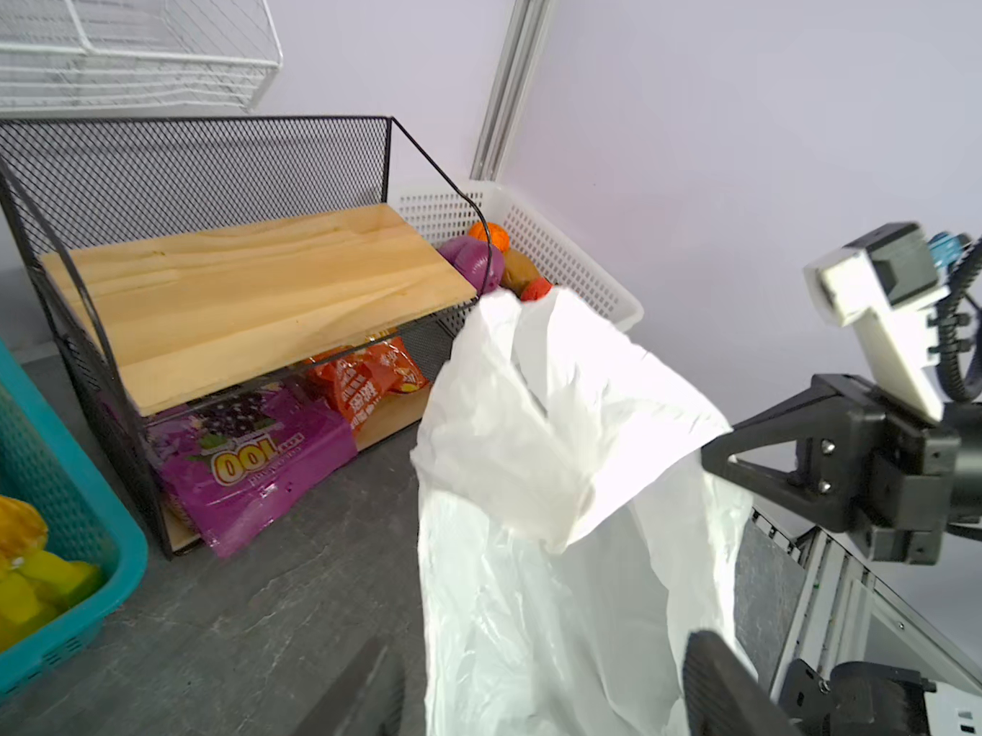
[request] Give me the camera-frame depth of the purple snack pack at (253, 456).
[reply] 39.4 cm
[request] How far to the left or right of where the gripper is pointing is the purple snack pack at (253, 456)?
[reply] 22.5 cm left
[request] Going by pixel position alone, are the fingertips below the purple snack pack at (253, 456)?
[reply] yes
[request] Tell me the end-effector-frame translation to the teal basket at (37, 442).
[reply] 33.2 cm left, 8.9 cm down and 21.9 cm forward
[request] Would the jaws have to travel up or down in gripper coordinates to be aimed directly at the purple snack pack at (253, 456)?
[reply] down
